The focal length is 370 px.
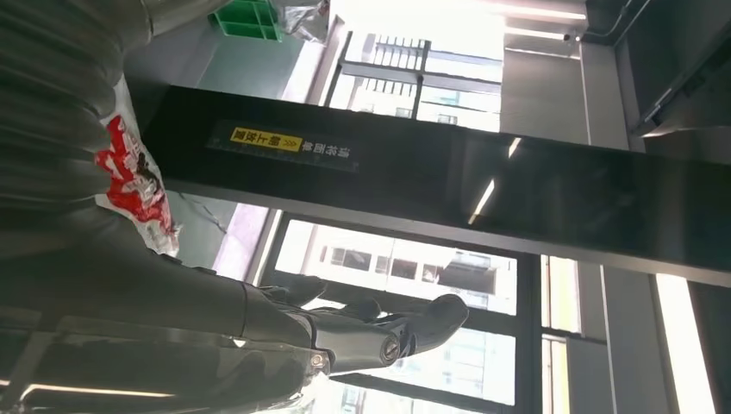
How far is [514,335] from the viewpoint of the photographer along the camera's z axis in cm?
253.3

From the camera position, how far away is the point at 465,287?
2.738 meters

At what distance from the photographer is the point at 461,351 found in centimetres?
253.2

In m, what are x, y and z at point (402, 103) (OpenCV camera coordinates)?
(0.354, -1.008, 3.456)

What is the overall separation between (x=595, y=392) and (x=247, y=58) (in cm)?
256.7

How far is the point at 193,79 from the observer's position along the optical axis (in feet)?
1.859

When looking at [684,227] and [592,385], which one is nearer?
[684,227]

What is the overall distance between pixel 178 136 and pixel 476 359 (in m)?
2.501

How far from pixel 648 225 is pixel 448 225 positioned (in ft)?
0.743

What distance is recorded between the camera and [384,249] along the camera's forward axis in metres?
2.968

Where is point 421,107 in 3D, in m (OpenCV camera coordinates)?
(0.533, -0.964, 3.416)

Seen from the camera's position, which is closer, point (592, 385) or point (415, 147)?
point (415, 147)

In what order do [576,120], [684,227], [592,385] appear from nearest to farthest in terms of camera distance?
[684,227]
[592,385]
[576,120]

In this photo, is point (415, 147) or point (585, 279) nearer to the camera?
point (415, 147)

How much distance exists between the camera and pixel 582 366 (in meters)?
2.284

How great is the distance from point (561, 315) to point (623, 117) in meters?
1.721

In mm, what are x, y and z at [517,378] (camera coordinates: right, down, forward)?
(998, 1080, 2394)

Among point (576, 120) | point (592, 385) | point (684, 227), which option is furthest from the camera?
point (576, 120)

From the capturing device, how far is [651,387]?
2.012 metres

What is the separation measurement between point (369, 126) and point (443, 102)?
3.150 m

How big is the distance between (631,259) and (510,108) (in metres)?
3.049

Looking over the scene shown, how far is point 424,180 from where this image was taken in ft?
1.459

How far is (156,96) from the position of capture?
1.609 feet
